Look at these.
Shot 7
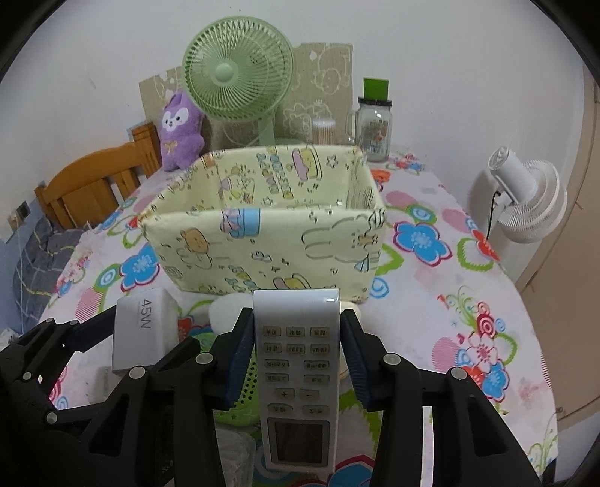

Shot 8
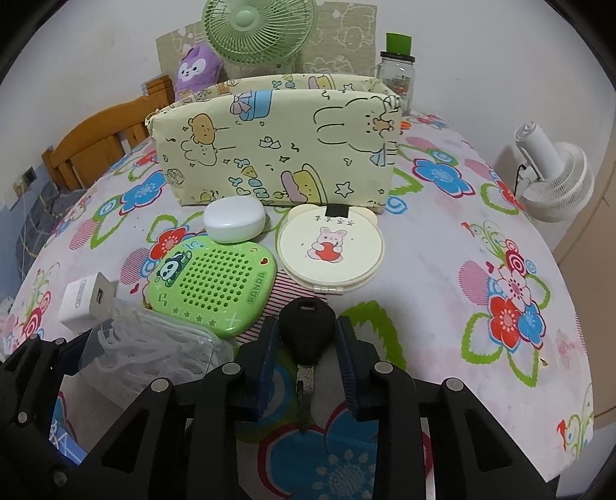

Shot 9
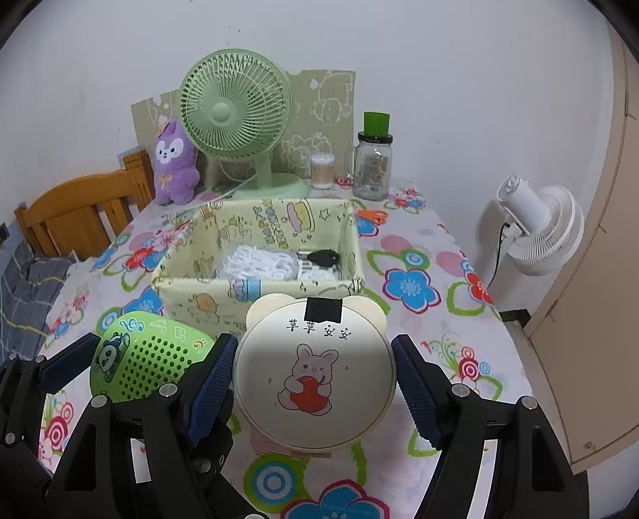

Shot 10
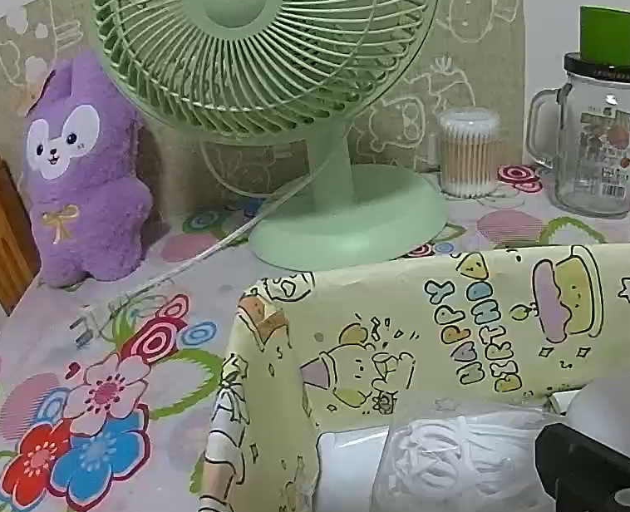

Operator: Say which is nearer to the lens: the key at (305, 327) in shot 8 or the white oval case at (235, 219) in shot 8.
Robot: The key
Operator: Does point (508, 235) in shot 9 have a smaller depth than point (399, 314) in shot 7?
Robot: No
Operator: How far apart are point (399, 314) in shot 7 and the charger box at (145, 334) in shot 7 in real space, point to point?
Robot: 204 millimeters
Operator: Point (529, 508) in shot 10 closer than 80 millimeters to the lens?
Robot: No
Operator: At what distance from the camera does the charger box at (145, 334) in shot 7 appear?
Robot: 112 millimeters
